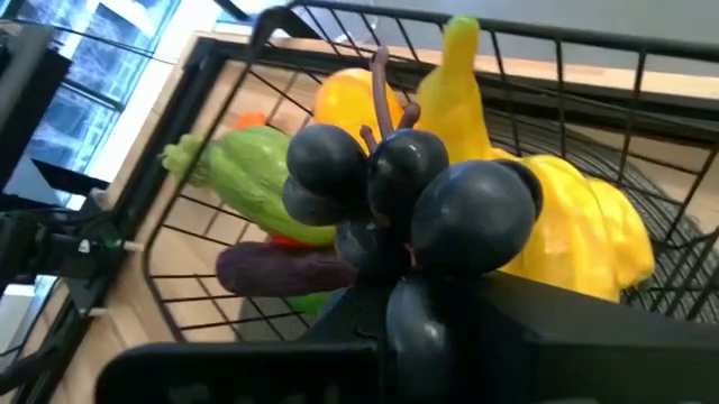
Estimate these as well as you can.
What's the camera depth reading for the surface at (298, 200)?
(A) 3.7 cm (B) 7.4 cm (C) 10.5 cm (D) 5.2 cm
C
What's the straight distance from the bananas near (562, 219) over to the surface at (283, 326)?
(A) 85.4 cm (B) 46.9 cm (C) 25.7 cm
C
Estimate the distance from the camera to the bananas near (562, 219).
(A) 15.9 cm (B) 7.5 cm
A
Which object, the surface at (283, 326) or the surface at (374, 190), has more distance to the camera?
(A) the surface at (283, 326) (B) the surface at (374, 190)
A
From the camera, how far is the surface at (229, 256)?
(A) 25.2 cm (B) 43.5 cm (C) 74.9 cm (D) 14.6 cm
A
Depth of the surface at (34, 73) from the viewer?
(A) 35.2 cm (B) 69.9 cm
B
